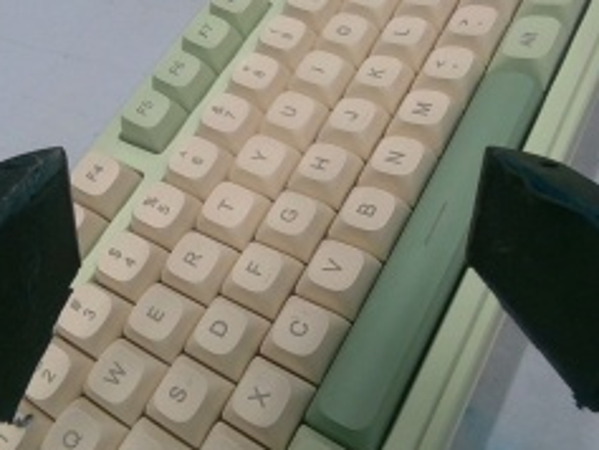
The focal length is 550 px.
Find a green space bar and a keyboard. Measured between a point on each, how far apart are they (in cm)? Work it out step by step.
Green space bar: at (372, 367), depth ≈ 12.9 cm
Keyboard: at (251, 388), depth ≈ 13.3 cm
Difference in the image plane ≈ 2.9 cm
Depth difference = 13.3 − 12.9 = 0.4 cm
Distance = √(difference in the image plane² + depth difference²) = √(2.9² + 0.4²) = 2.9 cm
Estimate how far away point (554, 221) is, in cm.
8.3
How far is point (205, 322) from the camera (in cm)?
14.6
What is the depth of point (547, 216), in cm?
8.5
